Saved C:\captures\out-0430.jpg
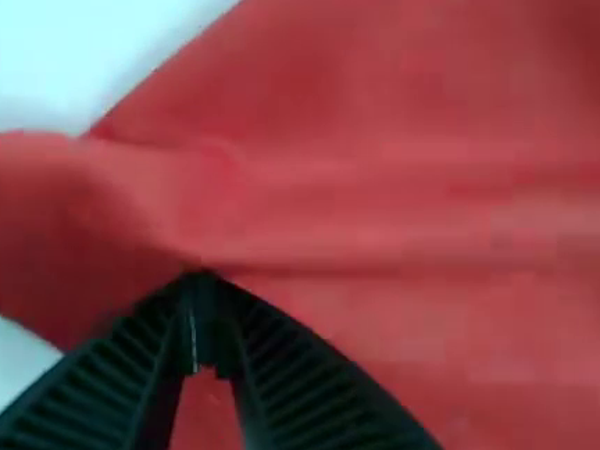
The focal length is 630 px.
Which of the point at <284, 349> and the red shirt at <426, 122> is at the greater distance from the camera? The red shirt at <426, 122>
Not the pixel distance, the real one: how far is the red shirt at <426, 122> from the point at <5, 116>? 8.8 centimeters
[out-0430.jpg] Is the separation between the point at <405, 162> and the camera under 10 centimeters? No
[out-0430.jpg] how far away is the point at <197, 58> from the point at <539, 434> 12.3 centimeters
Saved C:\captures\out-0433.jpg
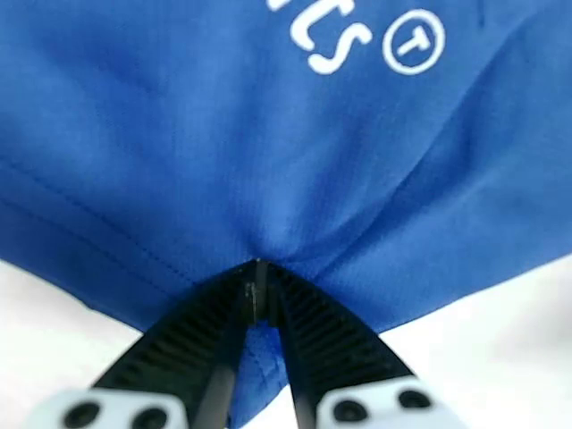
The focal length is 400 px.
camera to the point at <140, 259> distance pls 11.8 centimeters
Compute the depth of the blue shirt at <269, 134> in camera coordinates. 10.6 centimeters
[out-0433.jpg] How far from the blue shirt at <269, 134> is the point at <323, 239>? 3.6 centimeters
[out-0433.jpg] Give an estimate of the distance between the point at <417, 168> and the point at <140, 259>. 8.5 centimeters
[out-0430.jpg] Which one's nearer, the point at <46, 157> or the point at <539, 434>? The point at <46, 157>
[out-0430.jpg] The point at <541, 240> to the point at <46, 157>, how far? 10.5 centimeters
